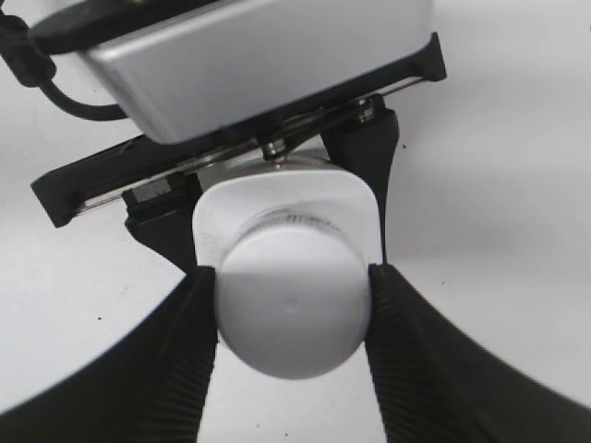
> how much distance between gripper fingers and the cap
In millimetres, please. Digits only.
13
